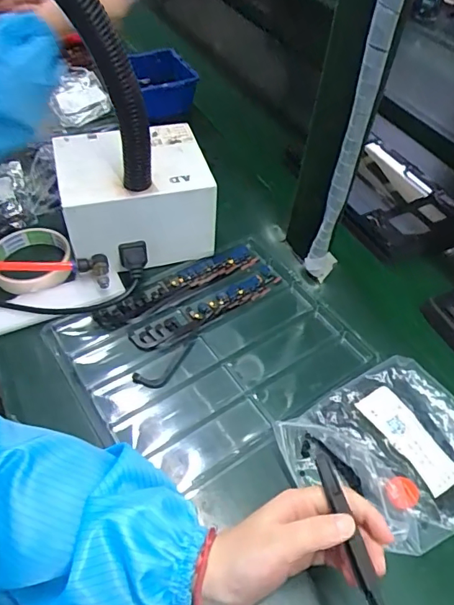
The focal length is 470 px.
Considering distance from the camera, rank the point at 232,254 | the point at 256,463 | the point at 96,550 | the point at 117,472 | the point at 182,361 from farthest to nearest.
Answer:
the point at 232,254
the point at 182,361
the point at 256,463
the point at 117,472
the point at 96,550

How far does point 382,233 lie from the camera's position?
1.997ft

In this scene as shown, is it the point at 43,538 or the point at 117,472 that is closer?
the point at 43,538

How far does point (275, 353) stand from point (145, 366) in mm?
133

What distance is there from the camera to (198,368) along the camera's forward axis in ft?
1.52

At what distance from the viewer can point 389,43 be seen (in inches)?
14.33

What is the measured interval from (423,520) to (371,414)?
0.09 meters

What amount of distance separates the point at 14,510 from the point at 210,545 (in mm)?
132

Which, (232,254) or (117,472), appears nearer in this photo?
(117,472)

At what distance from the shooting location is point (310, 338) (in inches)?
19.57

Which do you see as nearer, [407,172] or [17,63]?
[17,63]

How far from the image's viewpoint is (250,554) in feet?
0.94

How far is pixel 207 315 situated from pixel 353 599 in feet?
0.93

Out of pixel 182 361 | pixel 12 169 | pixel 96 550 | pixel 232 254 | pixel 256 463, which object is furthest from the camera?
pixel 12 169

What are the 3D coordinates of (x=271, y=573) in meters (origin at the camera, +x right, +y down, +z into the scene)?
(0.027, 0.163, 0.283)

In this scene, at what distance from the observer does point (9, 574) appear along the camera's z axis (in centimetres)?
31.5

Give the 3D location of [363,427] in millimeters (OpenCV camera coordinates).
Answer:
(123, 113, 425)

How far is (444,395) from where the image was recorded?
439 millimetres

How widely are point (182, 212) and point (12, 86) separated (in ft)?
0.79

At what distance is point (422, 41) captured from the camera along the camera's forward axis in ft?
4.08

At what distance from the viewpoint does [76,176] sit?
0.49 m

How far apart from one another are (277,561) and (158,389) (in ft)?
0.69

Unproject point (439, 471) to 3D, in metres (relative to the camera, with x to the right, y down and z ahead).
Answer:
(0.180, 0.143, 0.399)
